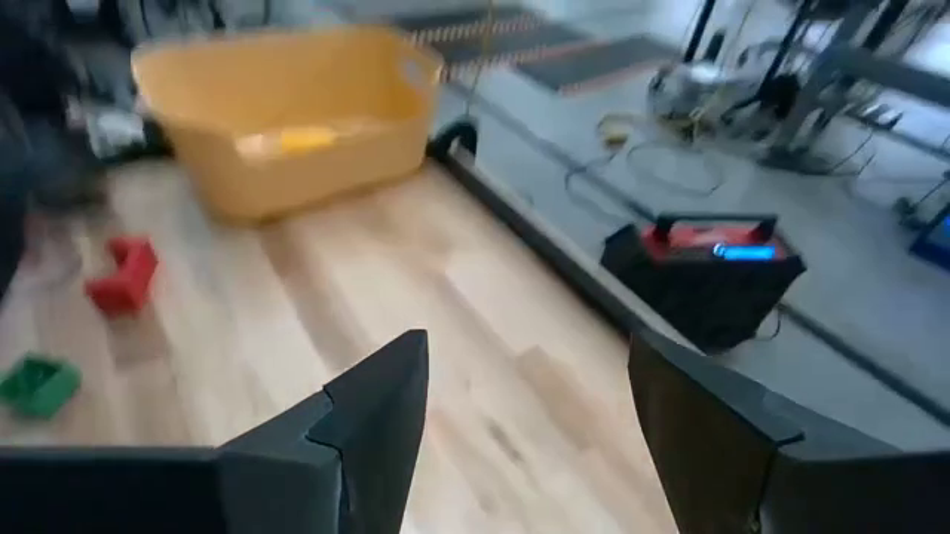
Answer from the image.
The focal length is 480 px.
the yellow bin width, estimated: 10 in
shallower of the yellow bin and the red block: The red block
